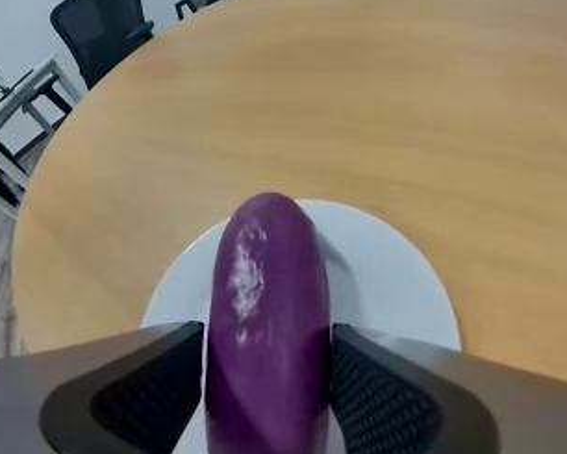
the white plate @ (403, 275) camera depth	0.131 m
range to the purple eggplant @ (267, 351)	0.089 m
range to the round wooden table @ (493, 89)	0.179 m
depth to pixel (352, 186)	0.174 m
